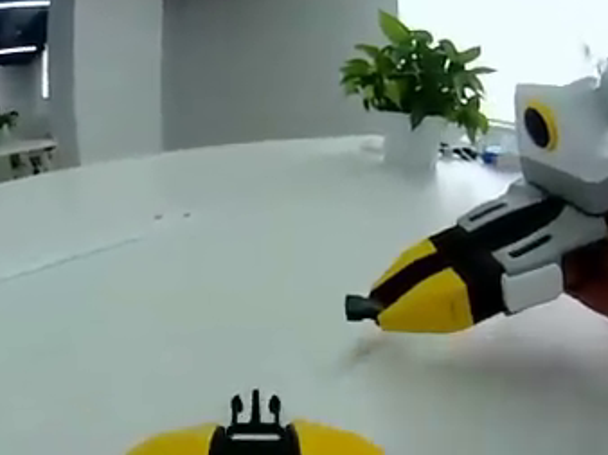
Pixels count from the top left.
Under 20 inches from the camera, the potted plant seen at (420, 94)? no
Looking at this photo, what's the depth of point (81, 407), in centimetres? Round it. The camera is separated from point (81, 407) by 15 centimetres.
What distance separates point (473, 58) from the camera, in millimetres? From where the picture was taken, point (473, 58) is about 732 millimetres away.
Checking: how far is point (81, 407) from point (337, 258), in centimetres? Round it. As the crow flies, point (81, 407) to point (337, 258) is 25 centimetres.
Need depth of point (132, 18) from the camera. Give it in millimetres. Relative to the camera, point (132, 18) sits at a depth of 2102 millimetres.
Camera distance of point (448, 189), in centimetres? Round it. Point (448, 189) is at a depth of 67 centimetres.
